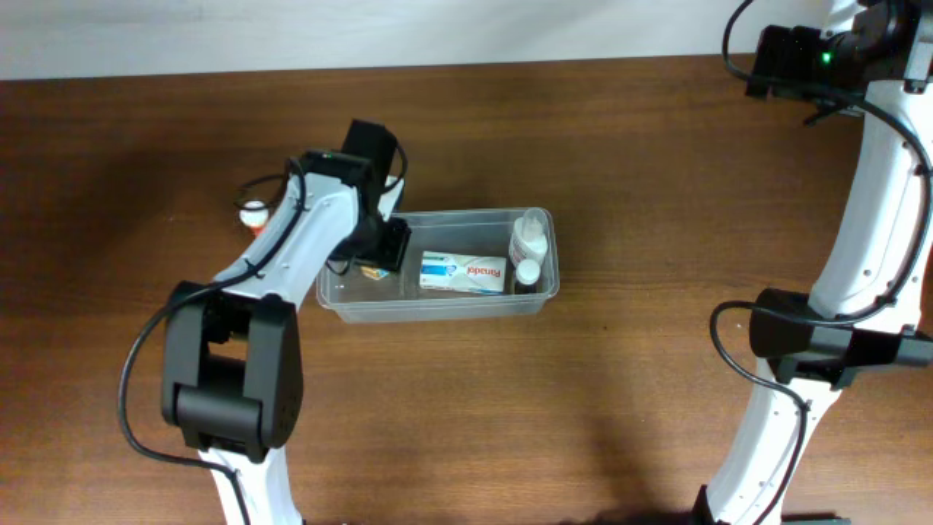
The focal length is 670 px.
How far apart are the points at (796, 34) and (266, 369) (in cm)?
55.7
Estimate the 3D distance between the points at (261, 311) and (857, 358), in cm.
48.8
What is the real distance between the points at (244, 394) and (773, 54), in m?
0.572
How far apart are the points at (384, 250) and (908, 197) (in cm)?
54.5
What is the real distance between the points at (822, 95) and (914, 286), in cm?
21.4
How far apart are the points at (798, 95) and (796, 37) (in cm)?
5.4
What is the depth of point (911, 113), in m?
0.457
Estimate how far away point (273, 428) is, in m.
0.499
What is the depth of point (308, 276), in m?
0.569
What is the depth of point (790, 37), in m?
0.622
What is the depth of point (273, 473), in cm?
58.6
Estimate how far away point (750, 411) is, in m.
0.642
